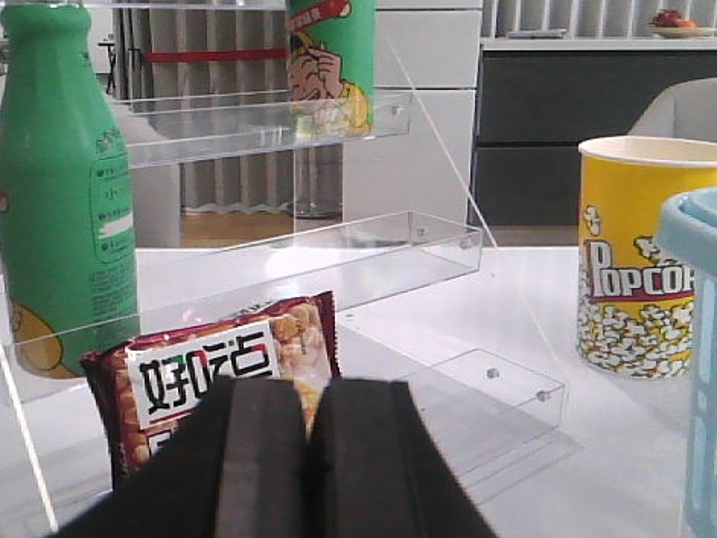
Operator: Would you say the spot at x=611, y=156 is behind the spot at x=195, y=340, depth-wise, from the camera's view? Yes or no?
Robot: Yes
Operator: From the camera, how far is the spot at x=681, y=121? Measure in inches. Leave out the unit.
Robot: 66.0
Operator: Is it the case that the spot at x=92, y=371 lies farther from the camera than the spot at x=675, y=432? Yes or no?
Robot: No
Operator: the depth at the snack packet @ x=189, y=371? Measure in inches. Leave out the unit.
Robot: 14.1
